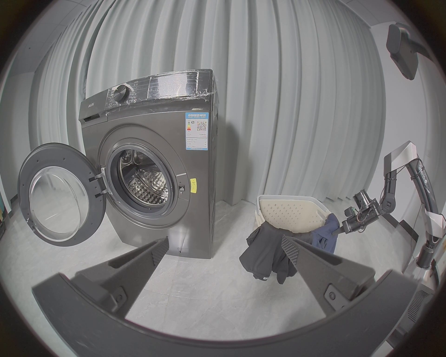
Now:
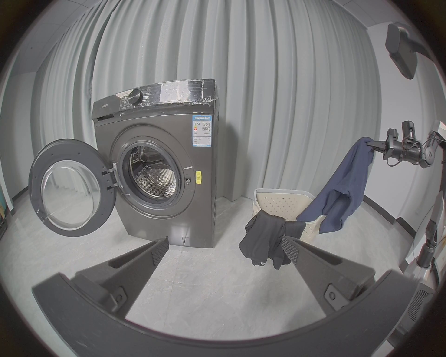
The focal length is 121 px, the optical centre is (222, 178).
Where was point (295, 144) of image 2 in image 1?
[299, 145]
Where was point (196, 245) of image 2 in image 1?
[194, 256]
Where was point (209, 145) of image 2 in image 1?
[205, 148]
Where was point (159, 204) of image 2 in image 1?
[152, 213]
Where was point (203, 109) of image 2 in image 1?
[198, 104]
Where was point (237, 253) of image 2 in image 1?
[238, 264]
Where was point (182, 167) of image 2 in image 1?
[175, 174]
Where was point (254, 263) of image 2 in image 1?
[255, 277]
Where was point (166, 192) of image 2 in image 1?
[162, 197]
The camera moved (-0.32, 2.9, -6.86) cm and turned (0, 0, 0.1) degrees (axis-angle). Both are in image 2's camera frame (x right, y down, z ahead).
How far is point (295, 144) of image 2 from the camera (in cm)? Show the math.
Same point in image 1: (299, 145)
Lens distortion: too large to triangulate
Depth ≈ 100.9 cm
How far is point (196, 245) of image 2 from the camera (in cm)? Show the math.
Same point in image 1: (194, 256)
Lens distortion: too large to triangulate
Depth ≈ 65.9 cm
